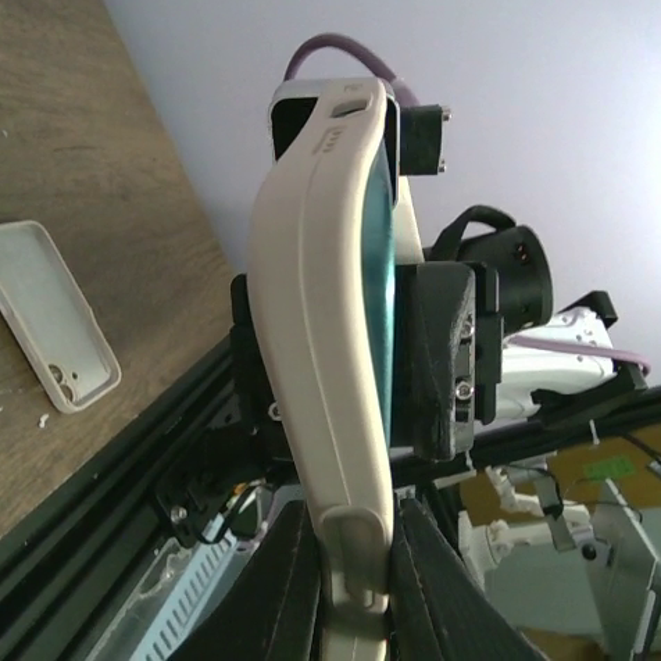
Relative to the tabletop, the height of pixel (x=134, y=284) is 0.0 centimeters.
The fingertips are 30.3 centimeters off the tabletop.
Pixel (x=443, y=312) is 32.2 centimeters above the tabletop.
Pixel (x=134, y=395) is 0.0 centimeters above the tabletop.
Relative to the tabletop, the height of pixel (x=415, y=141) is 32.9 centimeters.
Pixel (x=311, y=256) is 32.2 centimeters above the tabletop.
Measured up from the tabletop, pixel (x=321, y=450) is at 31.3 centimeters.
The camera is 34.2 centimeters above the tabletop.
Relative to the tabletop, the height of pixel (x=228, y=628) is 30.5 centimeters.
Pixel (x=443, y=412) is 31.8 centimeters above the tabletop.
